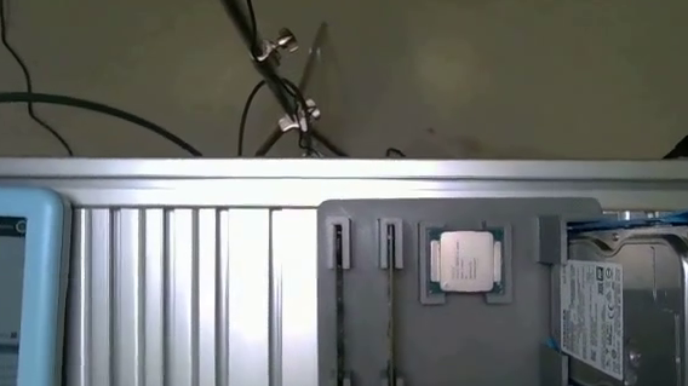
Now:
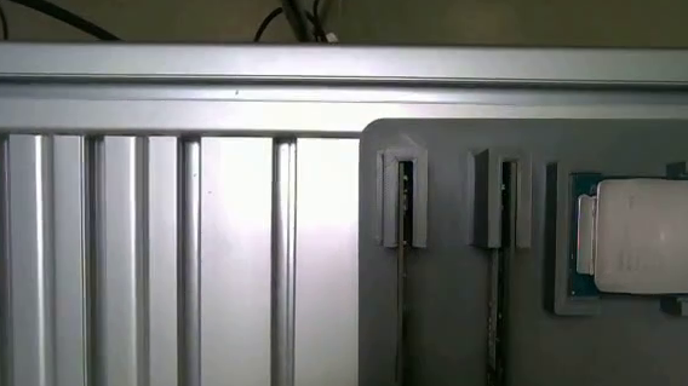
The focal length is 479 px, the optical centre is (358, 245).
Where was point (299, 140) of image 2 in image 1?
[283, 210]
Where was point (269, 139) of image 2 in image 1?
[267, 209]
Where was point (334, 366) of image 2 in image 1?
[304, 336]
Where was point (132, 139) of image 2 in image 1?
[190, 210]
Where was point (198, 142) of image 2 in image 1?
[227, 211]
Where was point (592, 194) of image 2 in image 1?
[438, 239]
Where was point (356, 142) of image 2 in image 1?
[315, 211]
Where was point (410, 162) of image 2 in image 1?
[340, 225]
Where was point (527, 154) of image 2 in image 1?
[404, 217]
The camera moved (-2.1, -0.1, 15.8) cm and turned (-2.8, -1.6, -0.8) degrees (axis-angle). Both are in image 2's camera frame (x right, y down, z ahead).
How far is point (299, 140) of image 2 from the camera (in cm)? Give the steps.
Match in image 1: (283, 210)
Lens distortion: small
With the camera's turn undone = (283, 210) rotated by (2.8, 1.6, 0.8) degrees = (297, 186)
Disparity in y = 186 - 140 = 46 px
Pixels from centre = 186 - 245 = -59 px
Depth = (focal length * move down - pixels from centre * move ahead) / disparity = (479 * (-0.1) - (-59) * 15.8) / 46 = (-47.9 - (-932.2)) / 46 = 884.3 / 46 = 19.2 cm
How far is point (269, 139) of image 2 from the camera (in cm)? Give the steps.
Match in image 1: (267, 209)
Lens distortion: small
With the camera's turn undone = (267, 209) rotated by (2.8, 1.6, 0.8) degrees = (281, 184)
Disparity in y = 184 - 139 = 45 px
Pixels from centre = 184 - 245 = -61 px
Depth = (focal length * move down - pixels from centre * move ahead) / disparity = (479 * (-0.1) - (-61) * 15.8) / 45 = (-47.9 - (-963.8)) / 45 = 915.9 / 45 = 20.4 cm
